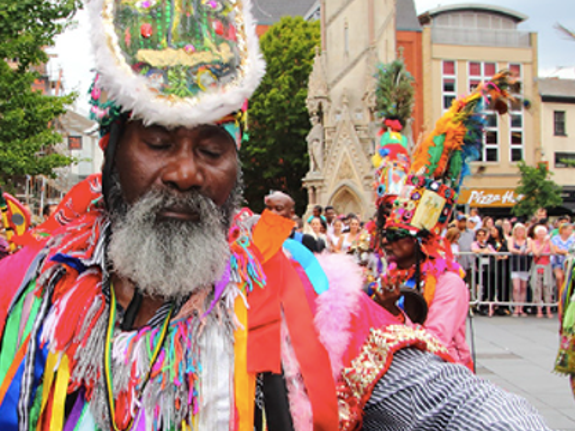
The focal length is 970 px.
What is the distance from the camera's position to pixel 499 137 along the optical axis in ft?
196

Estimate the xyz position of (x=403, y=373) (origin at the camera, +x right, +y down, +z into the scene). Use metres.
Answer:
(0.21, 0.29, 1.80)

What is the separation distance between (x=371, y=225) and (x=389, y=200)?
48 centimetres

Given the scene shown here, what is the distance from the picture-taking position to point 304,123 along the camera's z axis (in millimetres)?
60308

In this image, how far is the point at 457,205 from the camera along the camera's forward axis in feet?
19.9

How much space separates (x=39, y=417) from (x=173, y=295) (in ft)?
1.14

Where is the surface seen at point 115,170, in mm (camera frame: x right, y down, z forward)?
(-355, -93, 1977)

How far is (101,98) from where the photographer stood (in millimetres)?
1935

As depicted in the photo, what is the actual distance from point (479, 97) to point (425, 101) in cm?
5738

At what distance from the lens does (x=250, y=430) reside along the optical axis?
5.62ft

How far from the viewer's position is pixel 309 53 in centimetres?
6130

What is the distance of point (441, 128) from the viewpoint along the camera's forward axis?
232 inches

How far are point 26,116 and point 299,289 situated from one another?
73.2 ft

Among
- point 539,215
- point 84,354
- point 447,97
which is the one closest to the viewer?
point 84,354

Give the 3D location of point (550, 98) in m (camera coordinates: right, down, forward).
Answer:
(16.08, -7.17, 63.12)

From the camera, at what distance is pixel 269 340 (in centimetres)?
181

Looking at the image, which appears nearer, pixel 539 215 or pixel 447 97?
pixel 539 215

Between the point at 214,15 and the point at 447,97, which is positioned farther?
the point at 447,97

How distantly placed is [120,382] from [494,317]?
57.7 ft

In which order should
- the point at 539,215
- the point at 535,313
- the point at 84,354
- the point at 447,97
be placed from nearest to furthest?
the point at 84,354 < the point at 535,313 < the point at 539,215 < the point at 447,97

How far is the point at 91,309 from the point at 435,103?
61.0 m

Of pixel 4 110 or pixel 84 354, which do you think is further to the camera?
pixel 4 110

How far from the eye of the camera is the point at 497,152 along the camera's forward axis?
59775mm
